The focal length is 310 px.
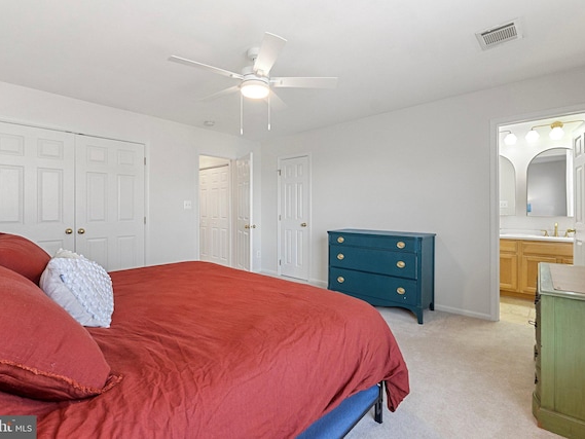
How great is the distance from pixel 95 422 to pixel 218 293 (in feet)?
3.43

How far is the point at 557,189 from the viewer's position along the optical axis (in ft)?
13.8

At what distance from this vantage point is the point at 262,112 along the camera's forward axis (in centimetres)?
390

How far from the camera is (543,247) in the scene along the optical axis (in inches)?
150

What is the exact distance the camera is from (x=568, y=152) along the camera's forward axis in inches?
162

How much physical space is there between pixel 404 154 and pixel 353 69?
147 centimetres

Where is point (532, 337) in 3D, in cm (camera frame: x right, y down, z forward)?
(215, 106, 277)

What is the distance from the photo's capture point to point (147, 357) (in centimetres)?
103

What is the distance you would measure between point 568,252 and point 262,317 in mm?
4135

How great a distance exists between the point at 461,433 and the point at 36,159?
4.26 metres

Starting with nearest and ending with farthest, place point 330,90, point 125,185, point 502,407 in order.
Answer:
point 502,407
point 330,90
point 125,185

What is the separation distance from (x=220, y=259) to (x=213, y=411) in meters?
5.07

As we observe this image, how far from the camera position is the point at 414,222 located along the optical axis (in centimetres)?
372

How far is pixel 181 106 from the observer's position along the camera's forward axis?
3.66 metres

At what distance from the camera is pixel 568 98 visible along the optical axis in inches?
109

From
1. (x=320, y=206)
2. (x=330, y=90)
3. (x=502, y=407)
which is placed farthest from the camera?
(x=320, y=206)

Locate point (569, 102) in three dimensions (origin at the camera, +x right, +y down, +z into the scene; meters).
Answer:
(2.48, -1.05, 2.77)

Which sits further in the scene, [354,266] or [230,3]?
[354,266]

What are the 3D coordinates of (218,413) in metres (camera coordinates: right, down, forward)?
(-0.21, 0.54, 0.86)

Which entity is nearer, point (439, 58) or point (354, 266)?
point (439, 58)

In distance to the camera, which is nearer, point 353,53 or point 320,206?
point 353,53

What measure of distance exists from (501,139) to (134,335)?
521 centimetres

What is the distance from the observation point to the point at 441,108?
3464mm
